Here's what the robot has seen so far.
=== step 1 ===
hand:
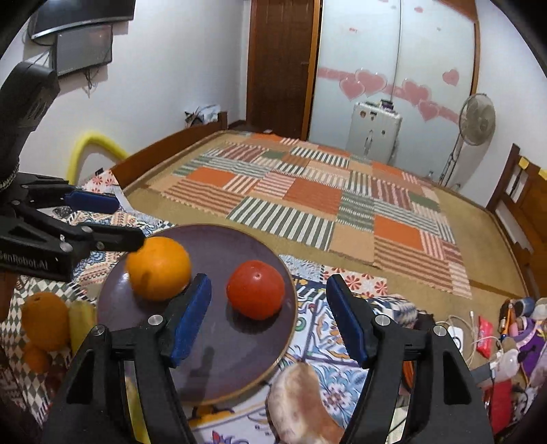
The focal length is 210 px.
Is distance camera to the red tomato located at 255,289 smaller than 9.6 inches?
yes
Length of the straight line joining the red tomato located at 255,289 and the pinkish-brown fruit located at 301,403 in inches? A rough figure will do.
about 4 inches
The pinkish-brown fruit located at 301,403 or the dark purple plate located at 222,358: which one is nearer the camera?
the pinkish-brown fruit
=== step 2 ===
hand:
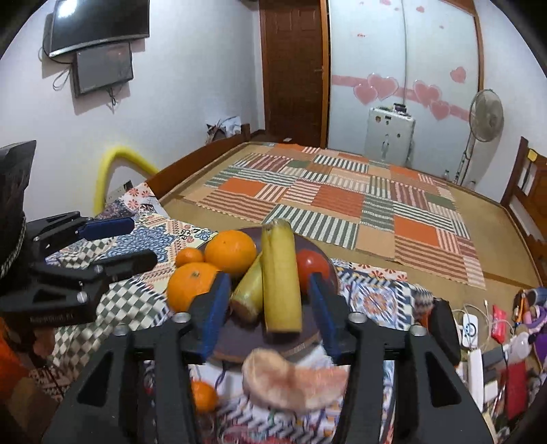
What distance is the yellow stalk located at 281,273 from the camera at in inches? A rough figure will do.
about 8 inches
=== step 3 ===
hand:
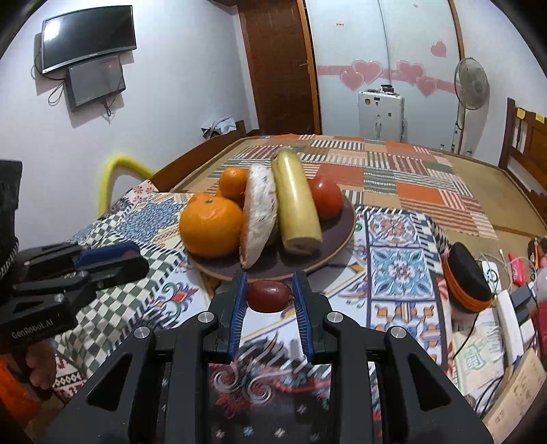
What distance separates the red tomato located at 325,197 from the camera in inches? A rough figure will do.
about 8 inches
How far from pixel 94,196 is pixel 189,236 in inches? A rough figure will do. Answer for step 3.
about 50 inches
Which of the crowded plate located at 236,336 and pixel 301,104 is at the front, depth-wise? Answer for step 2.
the crowded plate located at 236,336
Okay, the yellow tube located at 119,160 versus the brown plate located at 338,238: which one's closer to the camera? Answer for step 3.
the brown plate
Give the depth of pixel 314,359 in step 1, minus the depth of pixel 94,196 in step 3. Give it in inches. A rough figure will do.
-32 inches
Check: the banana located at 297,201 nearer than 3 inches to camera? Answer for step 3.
no
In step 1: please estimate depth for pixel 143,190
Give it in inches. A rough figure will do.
about 27 inches
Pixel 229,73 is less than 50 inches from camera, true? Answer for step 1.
no
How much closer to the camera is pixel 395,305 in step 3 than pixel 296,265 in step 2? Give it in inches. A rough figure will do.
2 inches
